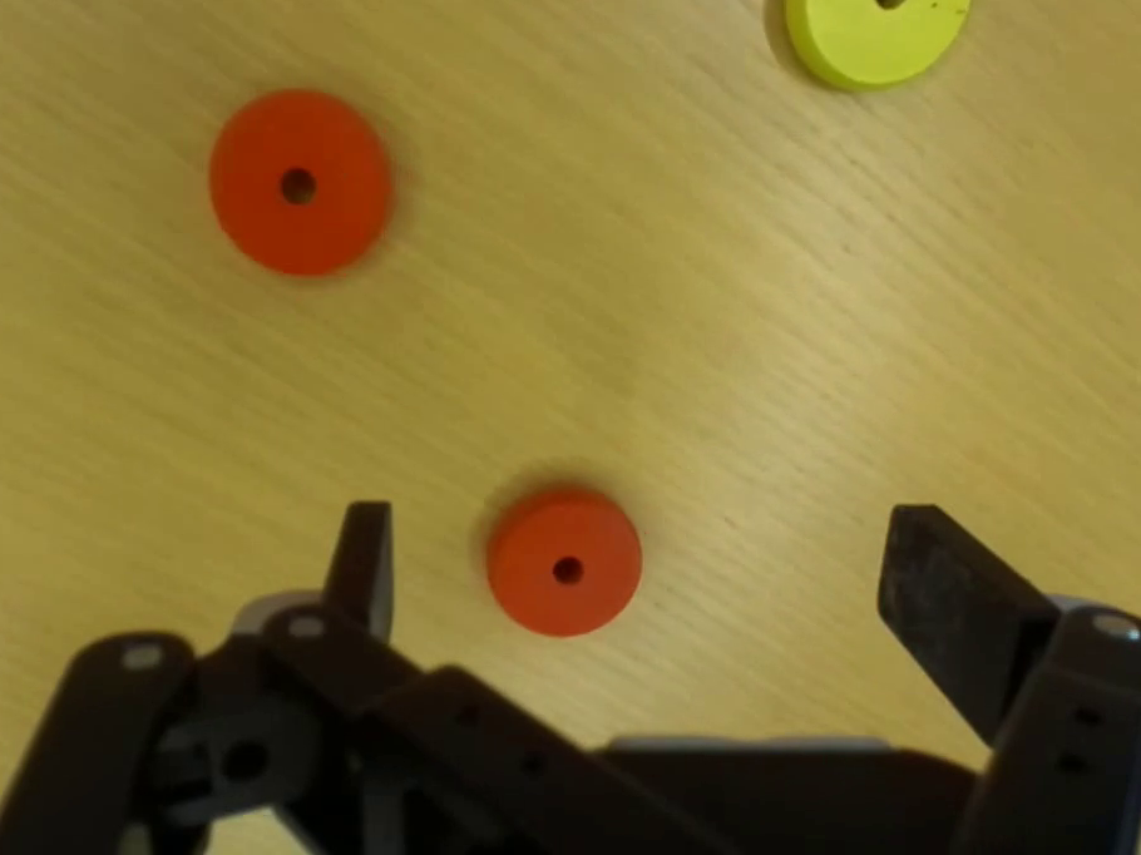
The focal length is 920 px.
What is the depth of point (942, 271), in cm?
21.4
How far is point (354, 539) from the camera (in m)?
0.139
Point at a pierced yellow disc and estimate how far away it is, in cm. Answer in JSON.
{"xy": [879, 4], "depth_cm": 18.9}
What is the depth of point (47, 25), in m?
0.184
